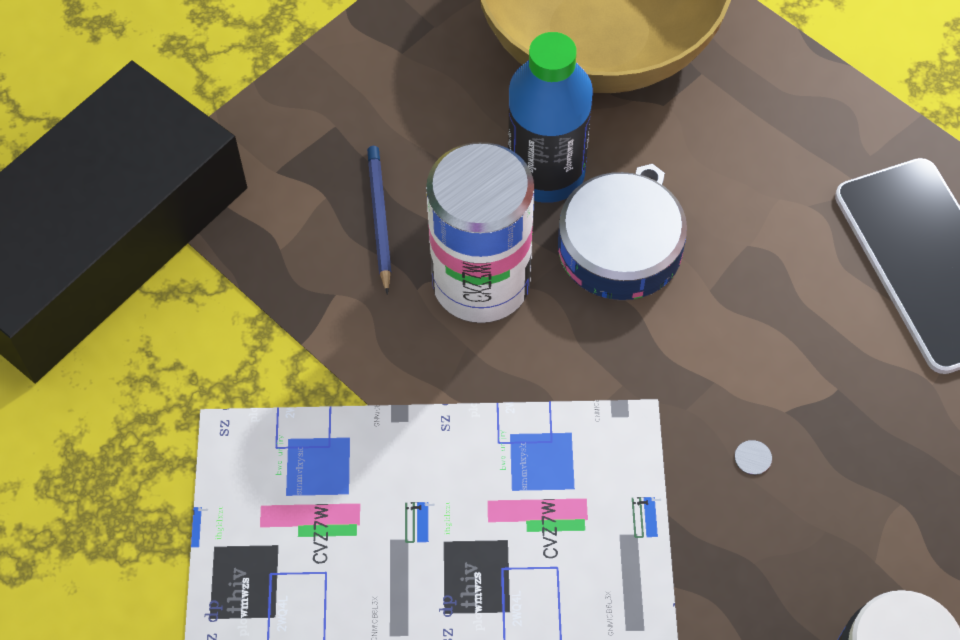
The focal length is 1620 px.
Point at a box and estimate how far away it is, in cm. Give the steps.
Pixel: (104, 211)
Edges: (28, 148), (148, 278)
Size in pixels = sqrt((148 - 28)^2 + (278 - 148)^2) = 177 px
True size: about 11.6 cm
Depth = focal length * true size / size in pixels = 1620 * 11.6 / 177 = 106.2 cm
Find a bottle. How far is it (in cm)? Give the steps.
Pixel: (551, 116)
Edges: (509, 116), (589, 118)
Size in pixels = sqrt((589 - 509)^2 + (118 - 116)^2) = 80 px
True size: about 5.2 cm
Depth = focal length * true size / size in pixels = 1620 * 5.2 / 80 = 105.3 cm
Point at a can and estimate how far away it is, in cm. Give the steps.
Pixel: (480, 231)
Edges: (429, 232), (531, 232)
Size in pixels = 531 - 429 = 102 px
True size: about 6.3 cm
Depth = focal length * true size / size in pixels = 1620 * 6.3 / 102 = 100.1 cm
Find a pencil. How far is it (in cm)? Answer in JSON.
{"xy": [379, 215], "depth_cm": 111.6}
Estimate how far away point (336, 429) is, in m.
1.05
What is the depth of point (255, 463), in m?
1.03
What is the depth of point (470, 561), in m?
1.00
